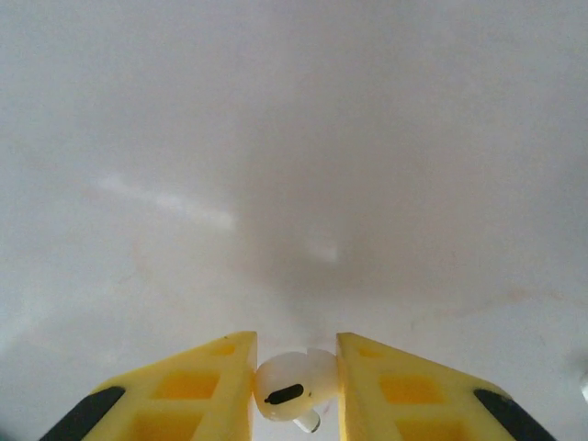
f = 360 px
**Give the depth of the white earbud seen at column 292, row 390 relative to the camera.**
81 mm.

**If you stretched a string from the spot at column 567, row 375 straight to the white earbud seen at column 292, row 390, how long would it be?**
89 mm.

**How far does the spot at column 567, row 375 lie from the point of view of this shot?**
109 mm.

